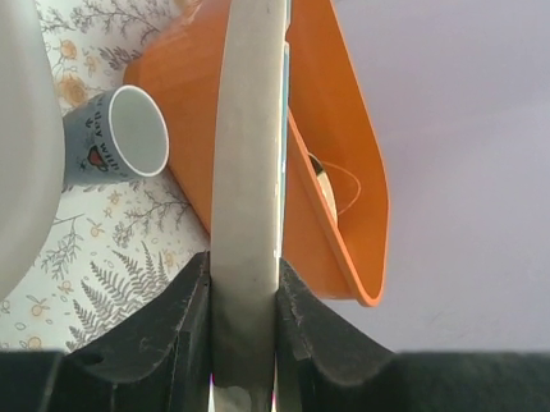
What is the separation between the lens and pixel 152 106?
1.257 feet

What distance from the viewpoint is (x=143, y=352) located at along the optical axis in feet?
0.249

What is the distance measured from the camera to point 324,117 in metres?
0.718

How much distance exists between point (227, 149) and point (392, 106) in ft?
2.450

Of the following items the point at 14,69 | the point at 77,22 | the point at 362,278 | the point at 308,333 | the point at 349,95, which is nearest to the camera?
the point at 308,333

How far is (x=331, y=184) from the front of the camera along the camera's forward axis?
0.767 metres

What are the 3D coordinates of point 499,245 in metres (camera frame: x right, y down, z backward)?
(0.337, 0.059, -0.772)

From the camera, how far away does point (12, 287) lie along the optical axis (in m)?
0.179

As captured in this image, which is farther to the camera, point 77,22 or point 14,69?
point 77,22

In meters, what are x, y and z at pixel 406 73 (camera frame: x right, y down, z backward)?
(0.207, -0.210, -0.807)

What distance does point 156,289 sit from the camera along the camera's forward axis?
490 mm

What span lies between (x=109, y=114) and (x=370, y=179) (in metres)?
0.489

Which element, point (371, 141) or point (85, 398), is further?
point (371, 141)

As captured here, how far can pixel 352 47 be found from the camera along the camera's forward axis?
0.839 meters

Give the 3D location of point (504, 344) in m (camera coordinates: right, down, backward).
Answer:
(0.348, 0.211, -0.779)

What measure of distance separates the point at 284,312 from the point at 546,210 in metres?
0.754

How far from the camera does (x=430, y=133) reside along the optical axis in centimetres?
79.9

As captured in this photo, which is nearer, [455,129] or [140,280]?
[140,280]

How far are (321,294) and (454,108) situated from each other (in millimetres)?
399

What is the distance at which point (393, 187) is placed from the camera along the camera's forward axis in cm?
82.6

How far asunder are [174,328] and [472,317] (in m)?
0.792

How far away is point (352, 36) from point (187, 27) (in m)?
0.441

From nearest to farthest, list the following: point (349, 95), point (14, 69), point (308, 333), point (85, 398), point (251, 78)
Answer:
point (85, 398)
point (308, 333)
point (251, 78)
point (14, 69)
point (349, 95)
